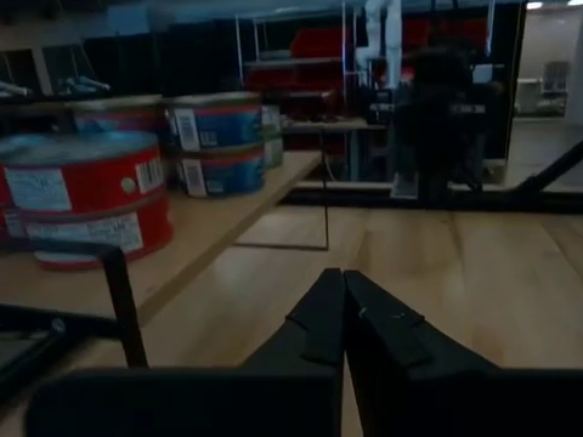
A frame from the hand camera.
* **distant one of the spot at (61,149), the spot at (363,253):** the spot at (363,253)
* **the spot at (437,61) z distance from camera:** 54.0 centimeters
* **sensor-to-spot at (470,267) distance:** 49.6 centimeters
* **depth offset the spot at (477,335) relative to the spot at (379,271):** -13.7 centimeters
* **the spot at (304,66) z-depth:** 357.5 centimeters
